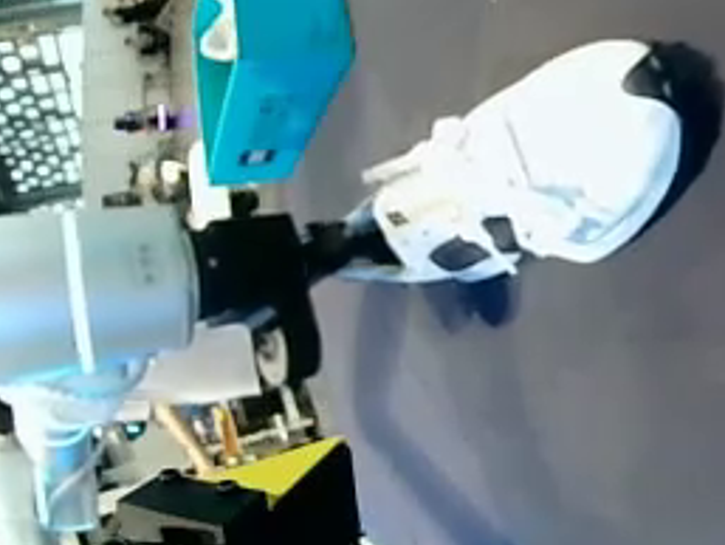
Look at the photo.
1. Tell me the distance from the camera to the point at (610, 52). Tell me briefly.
I'd say 25.2 cm.
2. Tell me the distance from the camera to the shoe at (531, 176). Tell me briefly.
I'd say 29.5 cm.
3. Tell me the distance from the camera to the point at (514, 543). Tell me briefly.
I'd say 53.9 cm.
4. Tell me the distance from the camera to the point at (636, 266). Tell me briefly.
I'd say 32.2 cm.
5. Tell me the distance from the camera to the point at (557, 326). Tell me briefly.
I'd say 40.4 cm.
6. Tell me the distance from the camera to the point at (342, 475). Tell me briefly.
I'd say 11.2 cm.
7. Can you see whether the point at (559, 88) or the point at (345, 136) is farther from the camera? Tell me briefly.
The point at (345, 136).
